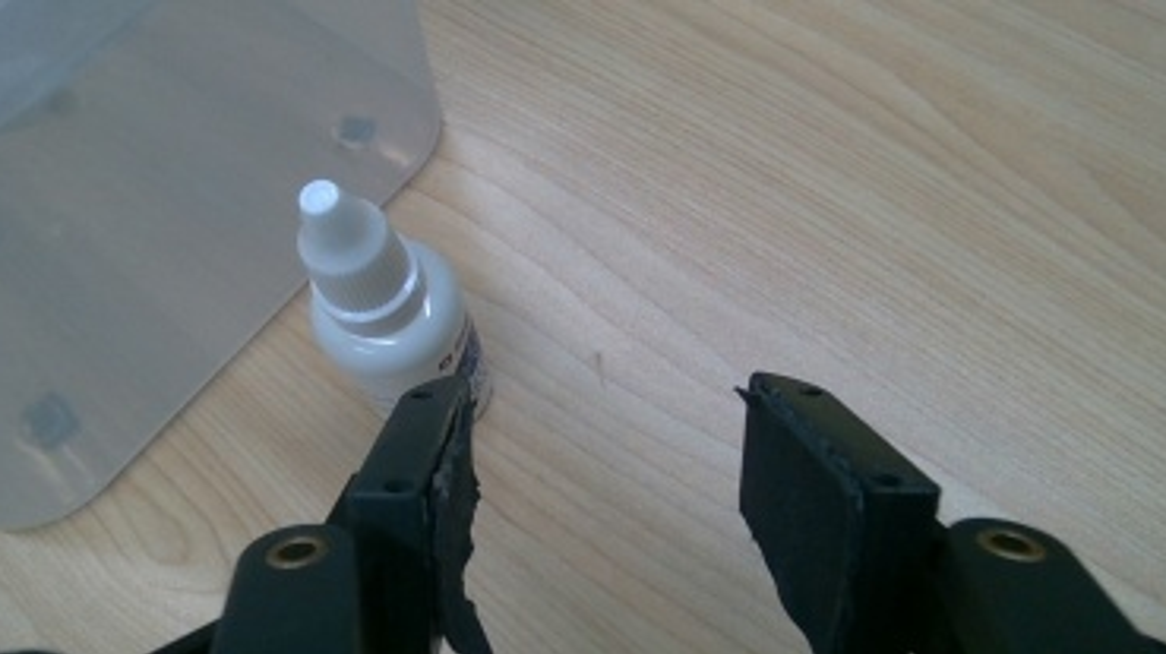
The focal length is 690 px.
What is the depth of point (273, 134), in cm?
15.3
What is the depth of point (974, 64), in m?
0.21
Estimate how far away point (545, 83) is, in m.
0.22
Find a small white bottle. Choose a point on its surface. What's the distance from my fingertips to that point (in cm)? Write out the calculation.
Where the fingertips would meet: pixel (605, 431), depth ≈ 11.2 cm
Small white bottle: pixel (393, 323), depth ≈ 12.7 cm
Ahead = object depth - fingertip depth = 12.7 - 11.2 = 1.5 cm
Right of the fingertips ≈ -3.8 cm
Down from the fingertips ≈ -1.9 cm
Total distance = √(ahead² + right² + down²) = √(1.5² + (-3.8)² + (-1.9)²) = 4.5 cm
